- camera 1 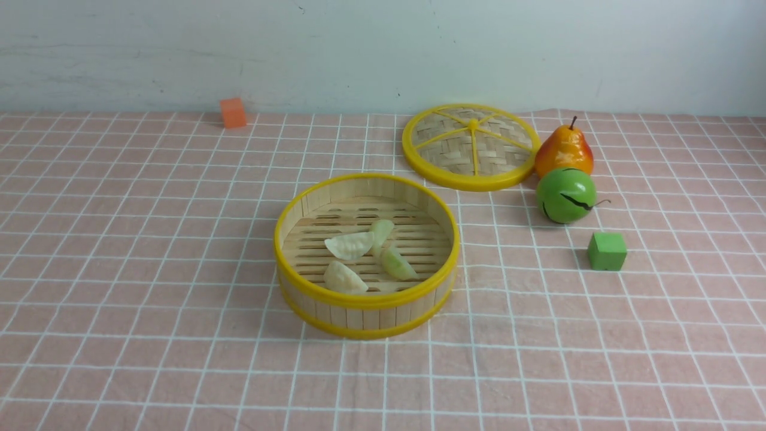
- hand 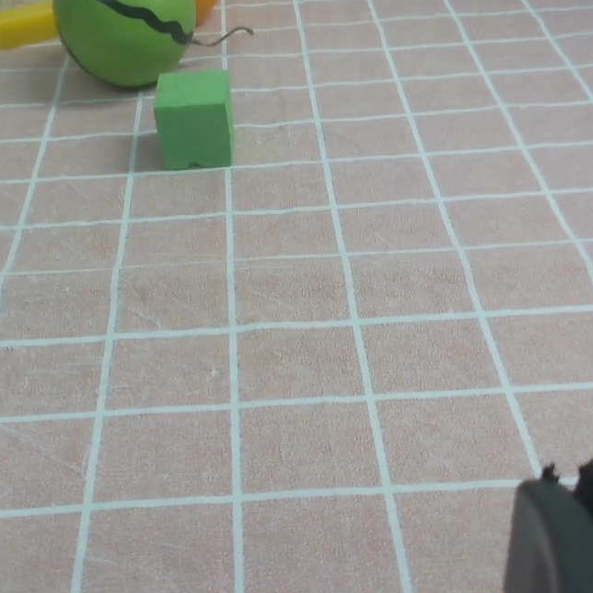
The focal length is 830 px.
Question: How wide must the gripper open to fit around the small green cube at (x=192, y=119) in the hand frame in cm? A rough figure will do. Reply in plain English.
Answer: The width across the small green cube at (x=192, y=119) in the hand frame works out to 4 cm.

